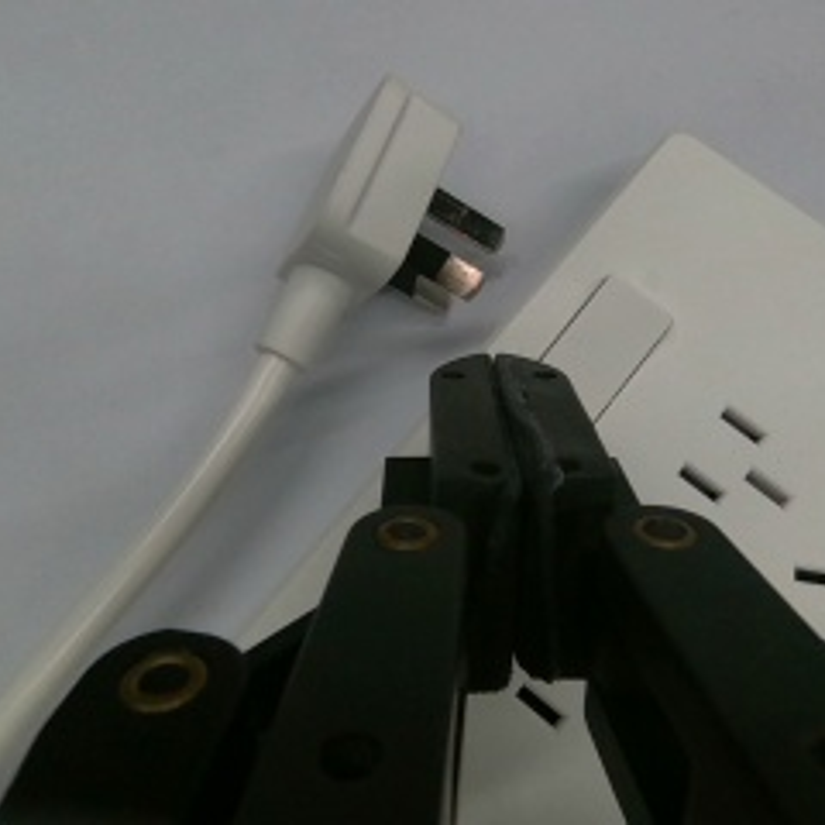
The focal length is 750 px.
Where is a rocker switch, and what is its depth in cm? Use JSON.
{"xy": [613, 338], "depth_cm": 12.9}
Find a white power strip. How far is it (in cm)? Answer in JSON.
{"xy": [812, 479], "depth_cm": 12.4}
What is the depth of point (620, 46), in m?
0.17
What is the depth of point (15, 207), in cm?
15.9
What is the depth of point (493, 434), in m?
0.09
